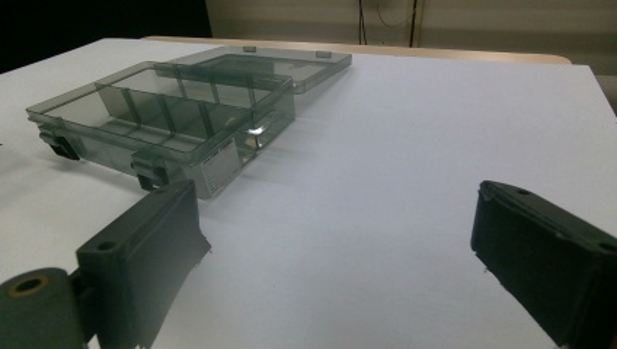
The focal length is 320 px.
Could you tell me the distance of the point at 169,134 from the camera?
11.59 inches

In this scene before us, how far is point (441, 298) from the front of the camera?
0.15m

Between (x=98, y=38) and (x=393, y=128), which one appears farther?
(x=98, y=38)

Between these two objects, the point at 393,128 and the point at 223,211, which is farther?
the point at 393,128

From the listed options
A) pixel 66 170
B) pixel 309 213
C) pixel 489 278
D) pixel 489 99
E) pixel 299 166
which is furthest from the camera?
pixel 489 99

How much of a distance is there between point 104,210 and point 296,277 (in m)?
0.15

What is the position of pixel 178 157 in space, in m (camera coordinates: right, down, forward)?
(-0.081, -0.010, 0.196)

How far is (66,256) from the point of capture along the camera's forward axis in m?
0.19

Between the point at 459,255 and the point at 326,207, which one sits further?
the point at 326,207

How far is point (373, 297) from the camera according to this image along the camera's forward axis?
15.3 centimetres

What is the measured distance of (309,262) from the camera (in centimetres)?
17.2

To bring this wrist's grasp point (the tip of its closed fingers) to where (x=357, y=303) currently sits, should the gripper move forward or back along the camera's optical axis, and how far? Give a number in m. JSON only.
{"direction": "forward", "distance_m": 0.039}

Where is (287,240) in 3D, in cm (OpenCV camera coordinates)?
(-1.2, 3.9, 18.5)

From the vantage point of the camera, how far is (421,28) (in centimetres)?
142.5

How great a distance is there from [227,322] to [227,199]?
8.8 cm

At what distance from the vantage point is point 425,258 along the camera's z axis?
167mm

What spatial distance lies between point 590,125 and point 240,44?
1.738 feet

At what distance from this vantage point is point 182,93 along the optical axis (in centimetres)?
35.8

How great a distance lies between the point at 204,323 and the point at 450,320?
0.373 feet

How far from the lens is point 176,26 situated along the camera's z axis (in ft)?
4.00

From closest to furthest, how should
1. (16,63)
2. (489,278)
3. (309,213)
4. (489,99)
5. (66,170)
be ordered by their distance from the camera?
(489,278), (309,213), (66,170), (489,99), (16,63)

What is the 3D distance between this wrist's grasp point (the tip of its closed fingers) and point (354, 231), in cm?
8.0

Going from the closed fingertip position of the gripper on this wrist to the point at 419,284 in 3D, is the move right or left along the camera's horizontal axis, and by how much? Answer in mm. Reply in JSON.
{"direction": "right", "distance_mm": 46}

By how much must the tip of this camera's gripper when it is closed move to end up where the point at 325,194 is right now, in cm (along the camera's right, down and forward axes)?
(0.3, 0.7, 10.1)

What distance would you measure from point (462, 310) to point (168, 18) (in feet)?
4.45

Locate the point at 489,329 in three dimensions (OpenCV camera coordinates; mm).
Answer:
(79, 67, 136)

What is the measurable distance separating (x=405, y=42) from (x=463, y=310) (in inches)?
60.55
